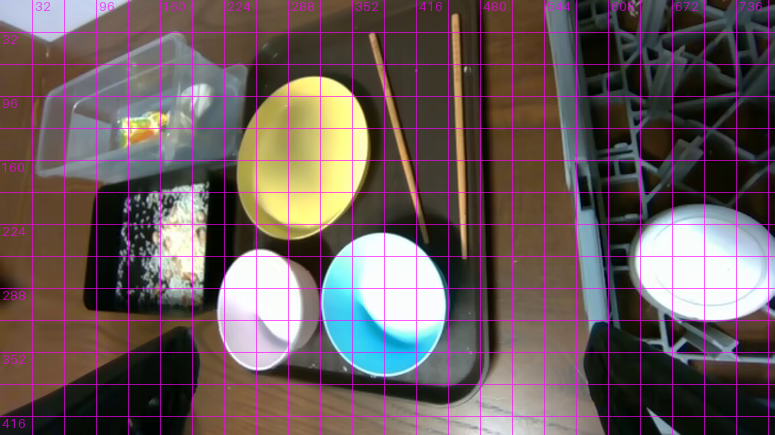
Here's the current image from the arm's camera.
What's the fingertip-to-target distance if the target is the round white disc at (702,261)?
about 0.184 m
